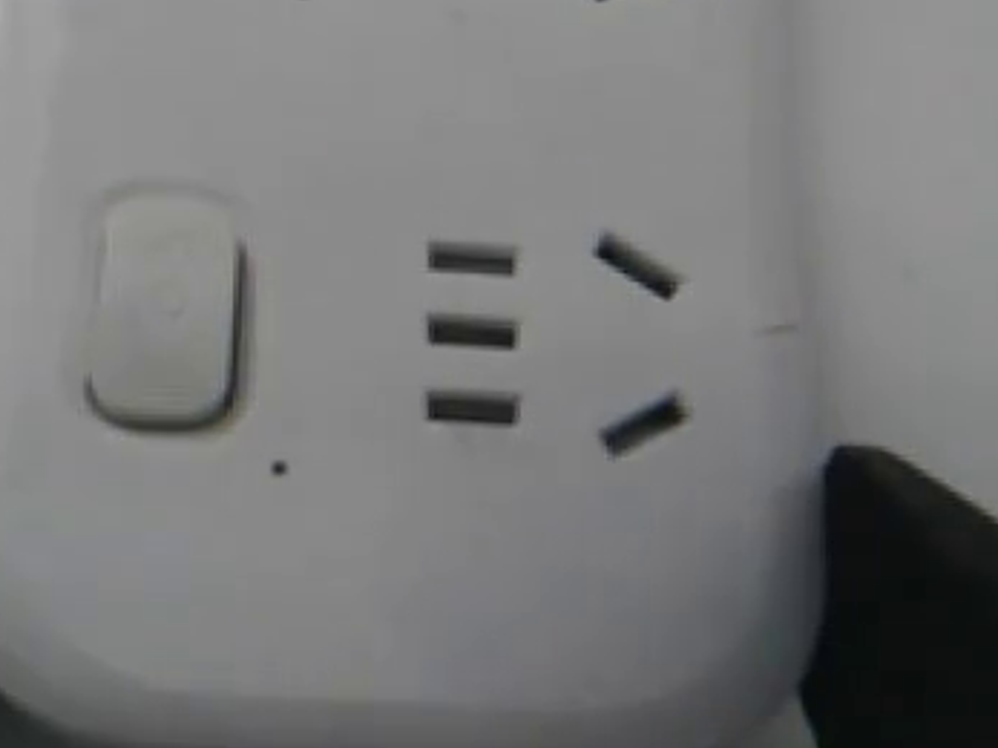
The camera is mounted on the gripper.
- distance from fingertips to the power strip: 42 mm
